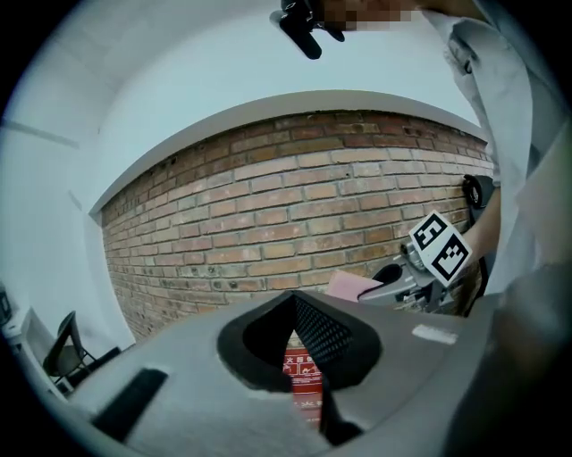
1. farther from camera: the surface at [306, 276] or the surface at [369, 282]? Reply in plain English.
It would be the surface at [306, 276].
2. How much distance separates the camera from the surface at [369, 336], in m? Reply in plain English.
Around 0.046 meters.
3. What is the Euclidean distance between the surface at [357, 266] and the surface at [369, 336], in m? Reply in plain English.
Looks like 0.454 meters.
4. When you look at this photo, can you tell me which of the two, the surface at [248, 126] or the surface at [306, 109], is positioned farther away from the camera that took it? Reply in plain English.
the surface at [248, 126]
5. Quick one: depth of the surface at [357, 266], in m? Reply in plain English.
It's roughly 0.439 meters from the lens.
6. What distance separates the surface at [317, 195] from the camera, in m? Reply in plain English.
That's 0.445 meters.
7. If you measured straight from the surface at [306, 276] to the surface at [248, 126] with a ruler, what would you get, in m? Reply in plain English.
approx 0.624 meters
